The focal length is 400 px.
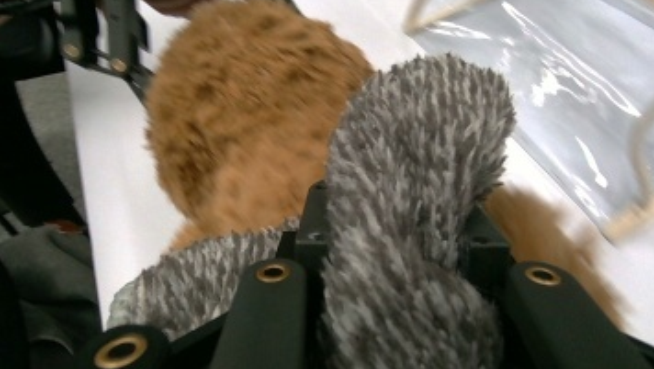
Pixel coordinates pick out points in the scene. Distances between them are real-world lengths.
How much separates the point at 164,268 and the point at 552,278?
8.3 centimetres

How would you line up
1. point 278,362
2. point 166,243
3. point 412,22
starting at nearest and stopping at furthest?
point 278,362, point 166,243, point 412,22

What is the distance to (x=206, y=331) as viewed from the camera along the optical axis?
0.069 meters

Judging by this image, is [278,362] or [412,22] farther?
[412,22]

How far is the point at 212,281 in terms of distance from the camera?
0.308ft

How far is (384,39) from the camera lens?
367 mm

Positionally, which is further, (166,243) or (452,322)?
(166,243)

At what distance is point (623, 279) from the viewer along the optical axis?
0.219 metres

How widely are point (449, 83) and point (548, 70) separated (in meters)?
0.282

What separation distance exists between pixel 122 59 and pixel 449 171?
18.4cm

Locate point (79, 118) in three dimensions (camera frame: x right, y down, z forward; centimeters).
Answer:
(-21.5, -5.8, 35.5)

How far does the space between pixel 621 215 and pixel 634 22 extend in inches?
8.76

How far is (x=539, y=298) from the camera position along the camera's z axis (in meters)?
0.063

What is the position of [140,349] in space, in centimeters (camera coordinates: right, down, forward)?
(-2.7, 2.4, 5.9)

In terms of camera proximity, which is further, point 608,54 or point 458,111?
point 608,54

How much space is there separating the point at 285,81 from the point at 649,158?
25.5 centimetres

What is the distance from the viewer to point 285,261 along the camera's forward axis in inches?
3.01

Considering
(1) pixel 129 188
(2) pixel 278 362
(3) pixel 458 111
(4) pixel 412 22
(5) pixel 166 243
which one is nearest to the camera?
(2) pixel 278 362

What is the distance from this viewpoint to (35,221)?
52.7 cm

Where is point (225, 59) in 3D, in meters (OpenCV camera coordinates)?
(-0.045, -0.055, 0.177)

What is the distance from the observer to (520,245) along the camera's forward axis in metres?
0.239

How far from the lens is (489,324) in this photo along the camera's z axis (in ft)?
0.218

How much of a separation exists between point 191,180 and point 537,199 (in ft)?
0.695
